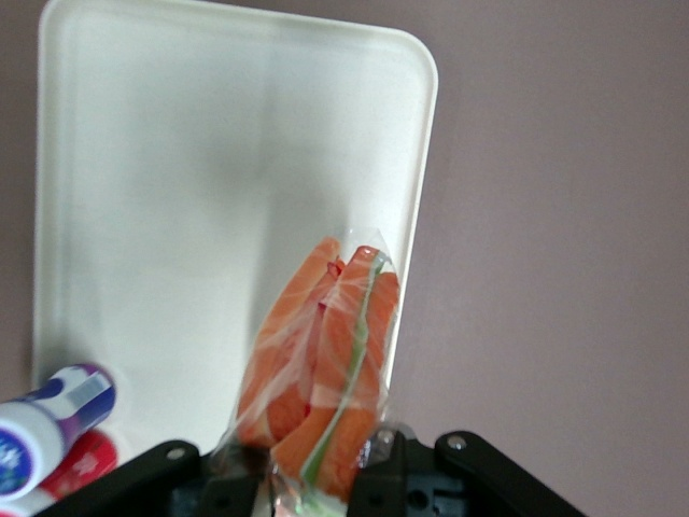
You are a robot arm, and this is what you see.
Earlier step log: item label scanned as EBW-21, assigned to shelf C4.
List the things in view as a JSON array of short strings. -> ["white tray", "clear bag with orange contents", "purple and white container", "red and white container", "black gripper fingers"]
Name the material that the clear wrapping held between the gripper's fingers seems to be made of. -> Thin clear plastic
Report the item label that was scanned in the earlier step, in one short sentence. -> The scanned item label was EBW-21.
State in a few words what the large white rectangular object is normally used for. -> Holding or carrying items
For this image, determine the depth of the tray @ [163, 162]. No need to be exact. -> 12in
